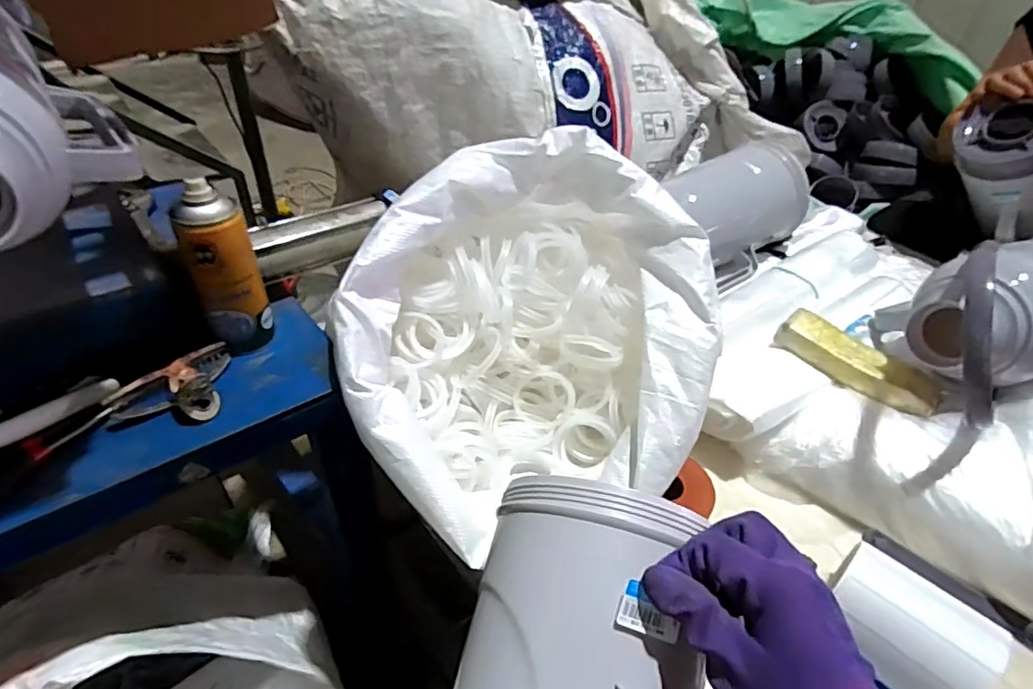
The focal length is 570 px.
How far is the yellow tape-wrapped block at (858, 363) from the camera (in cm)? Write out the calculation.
Endpoints: (781, 325), (936, 409)
Real size ~ 20.0 cm
Size in the image = sqrt((936 - 781)**2 + (409 - 325)**2) = 176 px
Depth = focal length * real size / size in the image = 570 * 20.0 / 176 = 64.8 cm
